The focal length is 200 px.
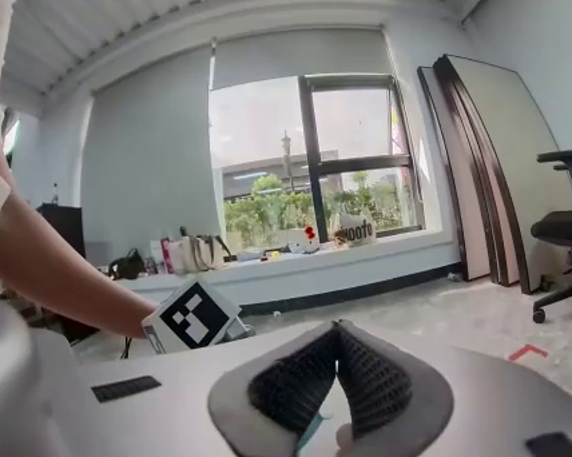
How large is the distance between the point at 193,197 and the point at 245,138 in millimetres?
699

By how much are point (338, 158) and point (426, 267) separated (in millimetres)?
1216

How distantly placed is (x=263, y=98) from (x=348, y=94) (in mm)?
809

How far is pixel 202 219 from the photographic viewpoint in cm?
179.7

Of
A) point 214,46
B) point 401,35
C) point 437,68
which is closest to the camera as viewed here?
point 437,68

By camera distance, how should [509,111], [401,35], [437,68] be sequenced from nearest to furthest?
[509,111], [437,68], [401,35]

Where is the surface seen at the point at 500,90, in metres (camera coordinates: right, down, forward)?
(1.600, -1.111, 0.802)

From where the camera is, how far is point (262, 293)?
4.977 feet

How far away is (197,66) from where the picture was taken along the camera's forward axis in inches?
68.51

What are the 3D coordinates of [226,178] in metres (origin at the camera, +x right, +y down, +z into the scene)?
(-0.548, -0.446, 1.833)

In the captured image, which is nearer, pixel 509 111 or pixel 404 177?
pixel 509 111

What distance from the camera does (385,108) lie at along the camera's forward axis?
63.86 inches

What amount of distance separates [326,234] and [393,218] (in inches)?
25.84

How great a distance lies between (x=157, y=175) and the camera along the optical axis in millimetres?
1829

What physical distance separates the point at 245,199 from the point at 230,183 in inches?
7.92

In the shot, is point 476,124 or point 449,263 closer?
point 476,124

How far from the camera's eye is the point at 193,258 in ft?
5.036

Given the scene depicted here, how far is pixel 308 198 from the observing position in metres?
1.744

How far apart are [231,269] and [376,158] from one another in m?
1.541

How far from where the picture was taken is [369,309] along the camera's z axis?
121.5 cm

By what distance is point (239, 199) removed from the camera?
1.836m

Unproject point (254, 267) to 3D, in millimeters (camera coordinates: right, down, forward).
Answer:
(-234, 288, 1507)

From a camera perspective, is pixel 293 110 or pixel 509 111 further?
pixel 293 110
